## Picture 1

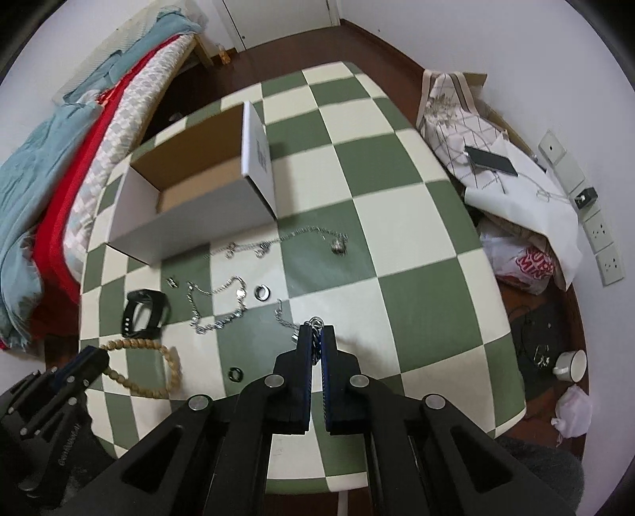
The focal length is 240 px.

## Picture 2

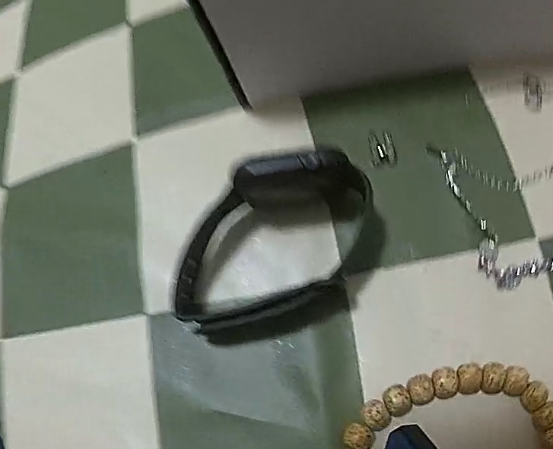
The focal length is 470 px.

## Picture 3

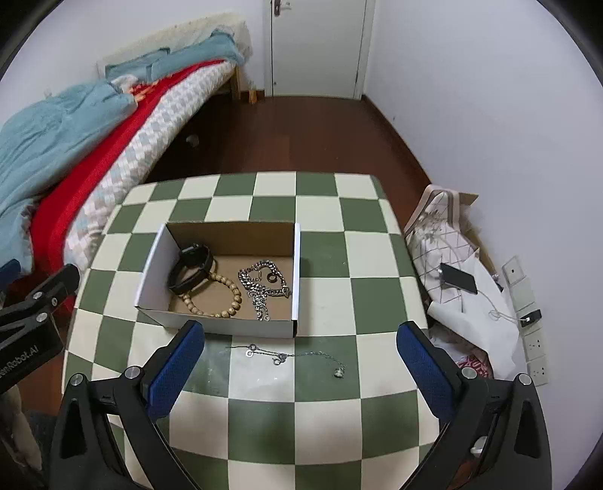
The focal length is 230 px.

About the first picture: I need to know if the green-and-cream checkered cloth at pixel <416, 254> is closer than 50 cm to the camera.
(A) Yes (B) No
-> A
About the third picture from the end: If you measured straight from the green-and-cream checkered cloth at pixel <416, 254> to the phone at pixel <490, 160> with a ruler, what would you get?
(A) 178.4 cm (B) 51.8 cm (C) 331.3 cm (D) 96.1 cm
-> B
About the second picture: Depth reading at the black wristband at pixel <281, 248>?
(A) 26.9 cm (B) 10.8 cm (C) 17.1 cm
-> C
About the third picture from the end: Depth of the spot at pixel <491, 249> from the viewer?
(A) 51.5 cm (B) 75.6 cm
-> A
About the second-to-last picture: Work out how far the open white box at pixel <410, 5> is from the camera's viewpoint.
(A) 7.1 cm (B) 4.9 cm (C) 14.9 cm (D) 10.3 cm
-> C
